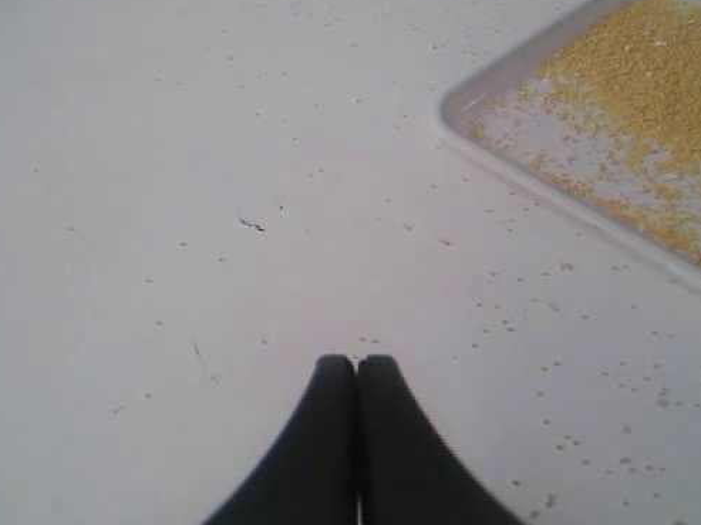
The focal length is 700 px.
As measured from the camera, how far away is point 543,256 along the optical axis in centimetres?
30.2

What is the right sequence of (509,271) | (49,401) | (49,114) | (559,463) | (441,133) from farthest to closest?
1. (49,114)
2. (441,133)
3. (509,271)
4. (49,401)
5. (559,463)

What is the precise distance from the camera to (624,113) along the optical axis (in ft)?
1.166

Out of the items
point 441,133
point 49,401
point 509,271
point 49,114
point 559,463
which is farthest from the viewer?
point 49,114

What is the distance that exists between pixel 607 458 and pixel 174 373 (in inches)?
6.25

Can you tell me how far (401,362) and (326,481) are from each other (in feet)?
0.629

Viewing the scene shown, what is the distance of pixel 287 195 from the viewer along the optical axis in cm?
33.5

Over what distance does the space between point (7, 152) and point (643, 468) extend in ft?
1.086

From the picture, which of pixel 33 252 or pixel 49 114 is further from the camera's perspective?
pixel 49 114

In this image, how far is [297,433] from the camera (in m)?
0.091

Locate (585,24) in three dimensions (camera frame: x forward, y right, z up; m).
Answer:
(0.413, 0.140, 0.142)

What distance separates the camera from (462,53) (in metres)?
0.408

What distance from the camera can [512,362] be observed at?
0.268m

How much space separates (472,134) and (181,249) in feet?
0.514

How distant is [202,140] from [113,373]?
0.143m

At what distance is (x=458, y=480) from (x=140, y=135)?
1.084 feet

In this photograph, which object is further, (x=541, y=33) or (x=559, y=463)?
(x=541, y=33)

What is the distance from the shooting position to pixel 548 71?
385 millimetres

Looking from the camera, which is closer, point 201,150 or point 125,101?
point 201,150

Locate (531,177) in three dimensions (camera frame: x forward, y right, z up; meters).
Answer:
(0.329, 0.085, 0.040)

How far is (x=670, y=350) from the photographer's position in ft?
0.880

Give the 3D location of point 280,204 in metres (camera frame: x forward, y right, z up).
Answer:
(0.332, -0.033, 0.028)

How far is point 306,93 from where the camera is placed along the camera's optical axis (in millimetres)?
390
